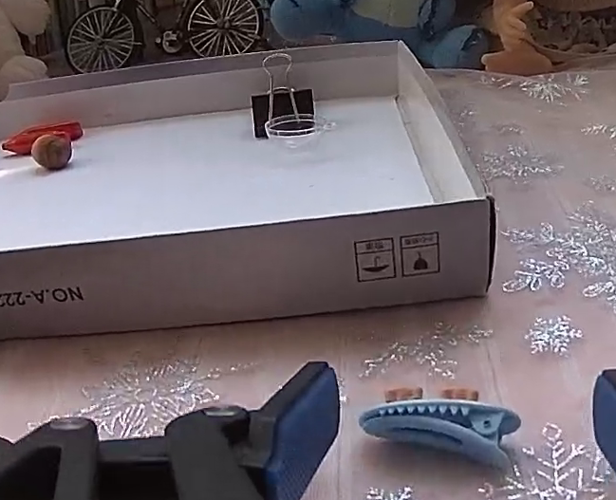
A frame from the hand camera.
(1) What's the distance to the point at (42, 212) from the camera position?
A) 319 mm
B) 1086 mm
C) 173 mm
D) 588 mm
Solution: A
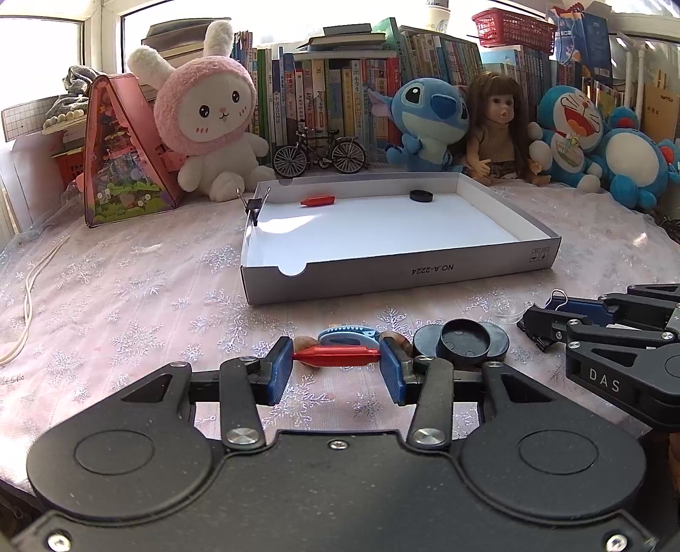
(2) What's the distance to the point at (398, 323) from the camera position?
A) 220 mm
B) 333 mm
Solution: A
